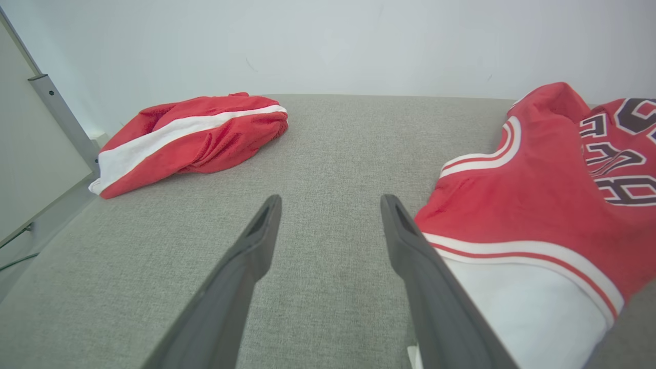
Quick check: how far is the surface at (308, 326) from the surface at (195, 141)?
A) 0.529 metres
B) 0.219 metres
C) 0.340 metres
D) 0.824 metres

B)

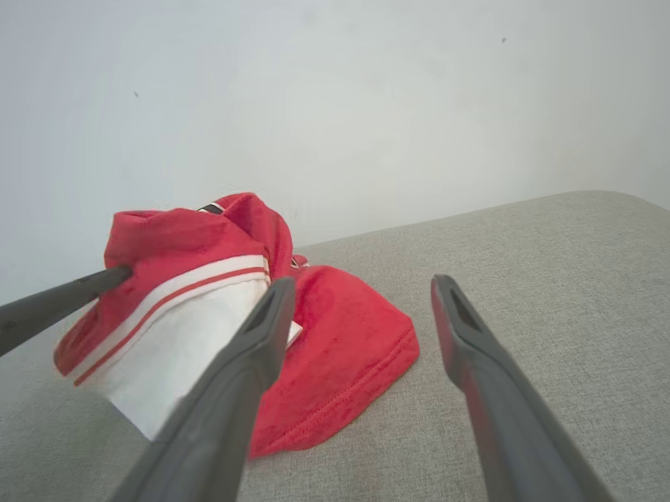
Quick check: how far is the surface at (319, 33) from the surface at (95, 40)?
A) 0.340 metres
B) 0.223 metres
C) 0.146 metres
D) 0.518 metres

A)

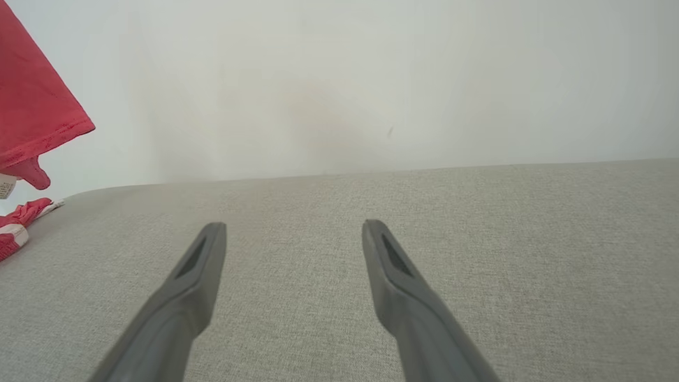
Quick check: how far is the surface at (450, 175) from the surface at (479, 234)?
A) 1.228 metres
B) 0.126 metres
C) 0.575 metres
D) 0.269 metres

B)

